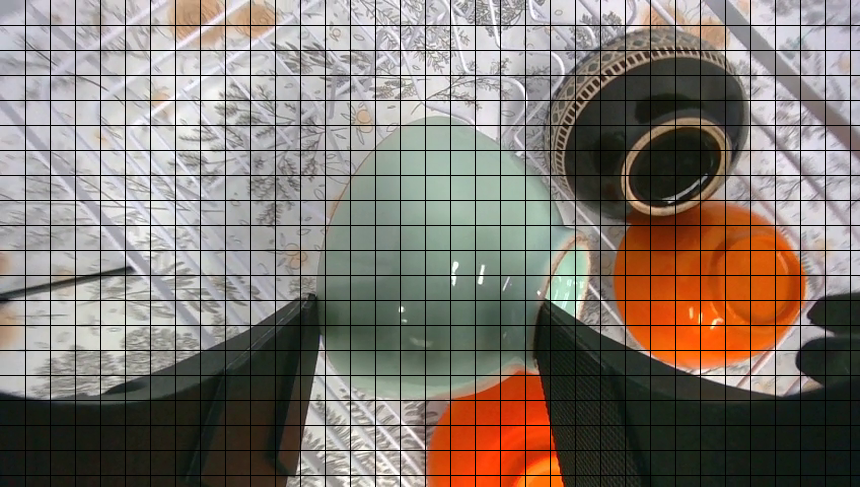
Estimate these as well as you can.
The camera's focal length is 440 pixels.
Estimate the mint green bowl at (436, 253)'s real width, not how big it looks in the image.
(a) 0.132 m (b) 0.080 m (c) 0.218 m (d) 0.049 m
(b)
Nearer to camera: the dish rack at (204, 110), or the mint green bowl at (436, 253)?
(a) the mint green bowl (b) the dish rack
(a)
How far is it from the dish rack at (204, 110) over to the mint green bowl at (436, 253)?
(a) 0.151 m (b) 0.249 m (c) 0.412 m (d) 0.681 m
(b)
